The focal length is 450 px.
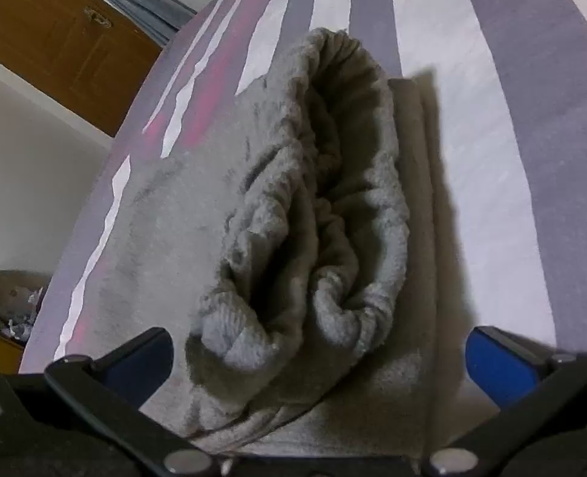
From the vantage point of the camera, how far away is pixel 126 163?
0.77 m

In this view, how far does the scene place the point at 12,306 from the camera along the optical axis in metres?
2.14

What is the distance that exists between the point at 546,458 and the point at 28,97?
342.7cm

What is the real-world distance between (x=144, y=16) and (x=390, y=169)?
227.6 cm

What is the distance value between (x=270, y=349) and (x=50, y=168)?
310.6 centimetres

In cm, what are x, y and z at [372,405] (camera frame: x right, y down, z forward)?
(2.3, 5.0, 13.0)

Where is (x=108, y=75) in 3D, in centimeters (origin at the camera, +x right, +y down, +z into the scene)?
(-113.4, -97.7, 252.0)

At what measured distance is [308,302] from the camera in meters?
0.13

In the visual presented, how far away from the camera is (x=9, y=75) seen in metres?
2.59

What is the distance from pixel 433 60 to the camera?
0.19 m

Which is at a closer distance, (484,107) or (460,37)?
(484,107)

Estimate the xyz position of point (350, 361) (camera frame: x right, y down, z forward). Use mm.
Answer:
(16, 36, 129)

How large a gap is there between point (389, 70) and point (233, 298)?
0.15 metres

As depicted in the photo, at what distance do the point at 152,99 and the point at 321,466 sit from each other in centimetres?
100.9

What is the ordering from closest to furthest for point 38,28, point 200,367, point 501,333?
point 501,333, point 200,367, point 38,28

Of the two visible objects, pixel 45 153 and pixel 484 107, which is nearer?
pixel 484 107

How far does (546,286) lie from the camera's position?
10.6cm

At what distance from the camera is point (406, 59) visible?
21.0cm

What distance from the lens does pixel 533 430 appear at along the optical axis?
0.06 m

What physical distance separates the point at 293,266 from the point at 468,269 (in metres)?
0.05

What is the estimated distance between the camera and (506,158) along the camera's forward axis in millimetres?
134

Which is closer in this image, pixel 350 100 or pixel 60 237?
pixel 350 100

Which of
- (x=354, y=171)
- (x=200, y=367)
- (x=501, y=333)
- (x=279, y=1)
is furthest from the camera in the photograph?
(x=279, y=1)
